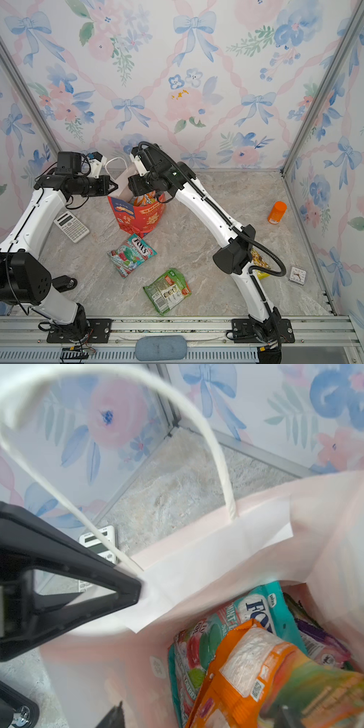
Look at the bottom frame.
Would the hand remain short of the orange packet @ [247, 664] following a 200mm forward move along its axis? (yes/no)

No.

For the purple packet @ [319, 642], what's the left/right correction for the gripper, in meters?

About 0.112m to the right.

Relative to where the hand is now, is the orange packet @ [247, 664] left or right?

The orange packet @ [247, 664]? right.

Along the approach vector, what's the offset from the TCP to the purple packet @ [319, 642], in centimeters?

About 11.3cm.

